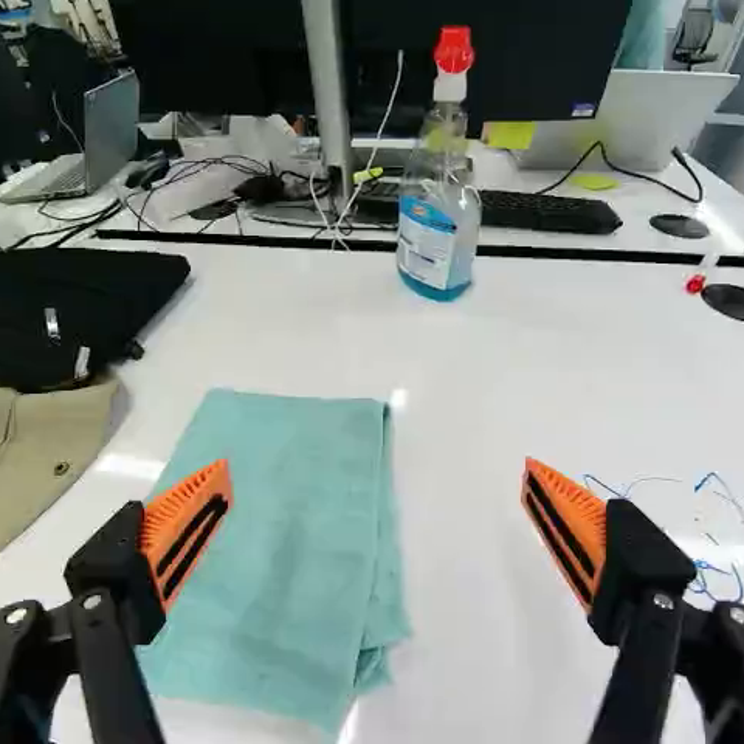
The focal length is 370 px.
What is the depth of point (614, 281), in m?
0.515
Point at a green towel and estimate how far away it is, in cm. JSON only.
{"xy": [287, 613], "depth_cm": 22.7}
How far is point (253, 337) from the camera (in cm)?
44.2
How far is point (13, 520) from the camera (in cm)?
28.2
